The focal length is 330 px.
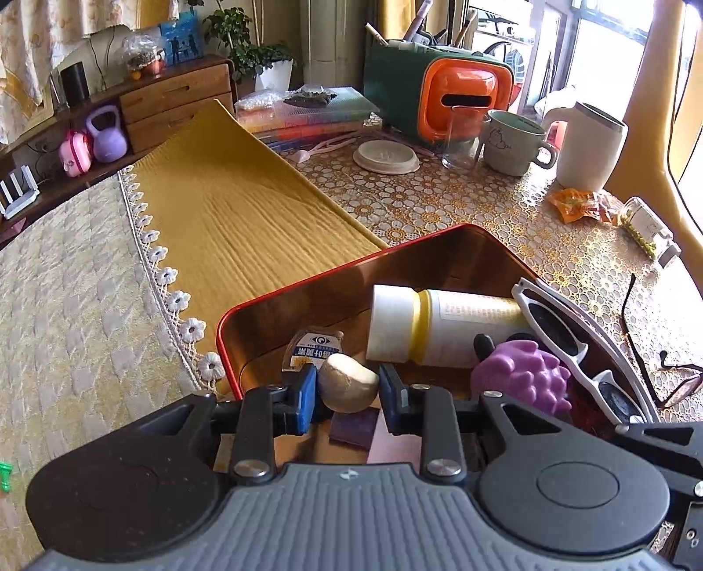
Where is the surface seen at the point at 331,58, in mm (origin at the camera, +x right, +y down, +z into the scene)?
(-74, -1107, 1267)

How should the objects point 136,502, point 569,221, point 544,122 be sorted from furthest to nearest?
1. point 544,122
2. point 569,221
3. point 136,502

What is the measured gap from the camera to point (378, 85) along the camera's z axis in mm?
404

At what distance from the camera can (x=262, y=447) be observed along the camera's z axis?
6.6 cm

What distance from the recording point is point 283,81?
1.339 meters

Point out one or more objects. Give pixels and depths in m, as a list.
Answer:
- white bottle (443, 325): 0.167 m
- mug (514, 140): 0.351 m
- small labelled packet (314, 347): 0.186 m
- pale stone (347, 382): 0.135 m
- worktop (505, 228): 0.317 m
- red tin (307, 285): 0.173 m

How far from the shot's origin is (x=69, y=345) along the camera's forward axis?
202 millimetres

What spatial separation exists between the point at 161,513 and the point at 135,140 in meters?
1.564

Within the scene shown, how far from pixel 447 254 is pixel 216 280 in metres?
0.180

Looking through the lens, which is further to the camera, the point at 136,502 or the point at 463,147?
the point at 463,147

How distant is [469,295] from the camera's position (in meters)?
0.181

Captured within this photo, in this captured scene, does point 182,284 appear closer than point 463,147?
Yes

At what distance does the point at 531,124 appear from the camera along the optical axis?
0.376 metres

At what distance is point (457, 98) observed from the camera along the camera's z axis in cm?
37.0

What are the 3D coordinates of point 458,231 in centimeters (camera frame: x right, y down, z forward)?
(7.5, -4.1, 21.0)

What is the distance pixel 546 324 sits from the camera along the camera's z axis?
14.9 cm

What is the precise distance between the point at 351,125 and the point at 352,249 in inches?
9.39

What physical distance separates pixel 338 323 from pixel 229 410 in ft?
0.433
